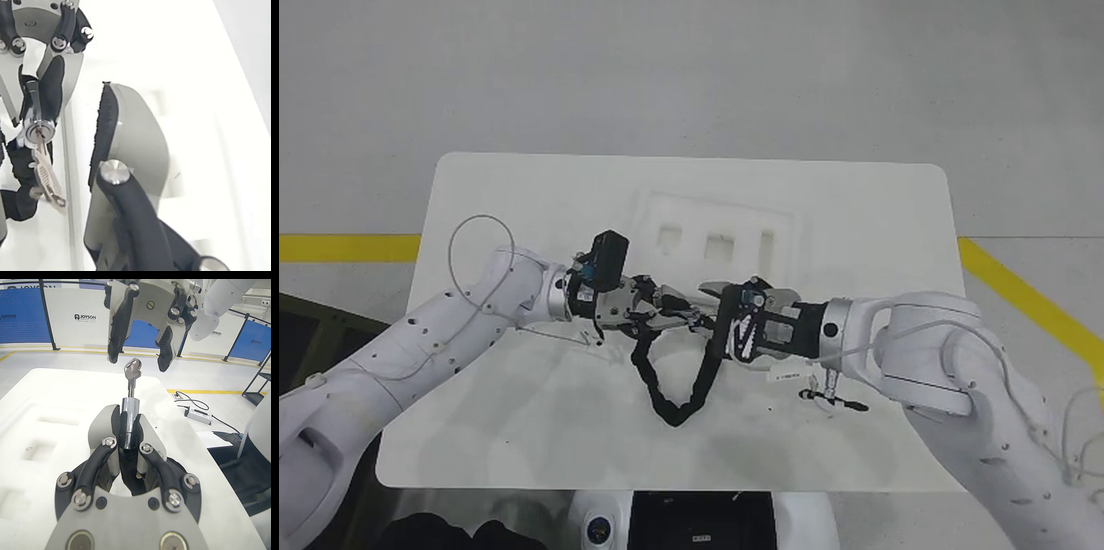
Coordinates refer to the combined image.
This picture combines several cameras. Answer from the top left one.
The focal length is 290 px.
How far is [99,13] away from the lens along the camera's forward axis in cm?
40.3

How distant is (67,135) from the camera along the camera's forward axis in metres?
0.34

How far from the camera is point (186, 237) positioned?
354mm

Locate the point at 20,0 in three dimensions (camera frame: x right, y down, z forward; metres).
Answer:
(-0.076, -0.091, 0.176)

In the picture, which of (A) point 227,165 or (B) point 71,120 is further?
(A) point 227,165

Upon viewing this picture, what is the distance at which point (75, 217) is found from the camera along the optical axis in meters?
0.32

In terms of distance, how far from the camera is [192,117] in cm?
39.5

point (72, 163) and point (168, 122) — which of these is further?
point (168, 122)

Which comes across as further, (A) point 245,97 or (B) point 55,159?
(A) point 245,97

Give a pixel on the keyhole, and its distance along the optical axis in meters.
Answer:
(40,130), 0.168 meters

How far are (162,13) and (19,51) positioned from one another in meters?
0.32

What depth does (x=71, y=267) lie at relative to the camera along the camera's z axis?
0.33 m

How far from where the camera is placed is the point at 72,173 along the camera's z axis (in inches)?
13.03

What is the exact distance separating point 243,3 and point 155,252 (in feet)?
5.33

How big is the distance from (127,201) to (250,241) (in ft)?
1.22

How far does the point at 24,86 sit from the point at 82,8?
0.853ft

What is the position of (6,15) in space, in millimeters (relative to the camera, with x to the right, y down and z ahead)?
(-80, -75, 165)

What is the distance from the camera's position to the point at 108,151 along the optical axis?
0.319 feet
